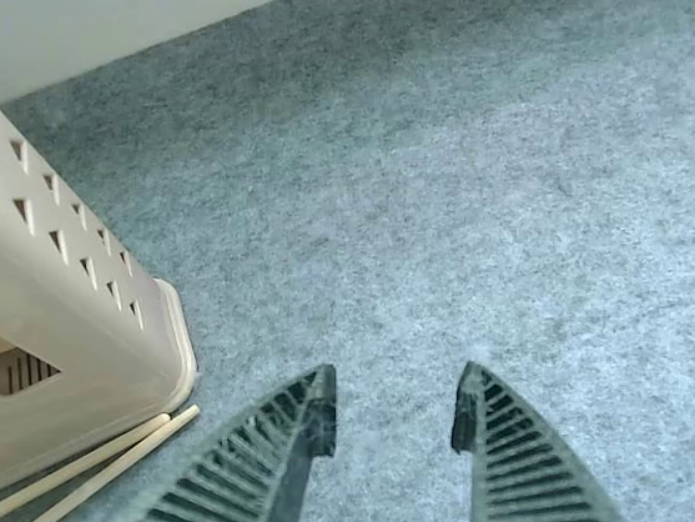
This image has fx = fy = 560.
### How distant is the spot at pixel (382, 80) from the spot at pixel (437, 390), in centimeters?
Around 19.3 cm.

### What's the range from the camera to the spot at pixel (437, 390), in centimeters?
That's 22.9 cm.

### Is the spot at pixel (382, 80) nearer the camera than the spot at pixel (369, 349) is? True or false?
False

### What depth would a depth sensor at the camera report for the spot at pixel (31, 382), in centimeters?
Roughly 20.1 cm from the viewpoint.

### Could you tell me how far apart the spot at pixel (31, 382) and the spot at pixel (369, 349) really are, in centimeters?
12.8 cm

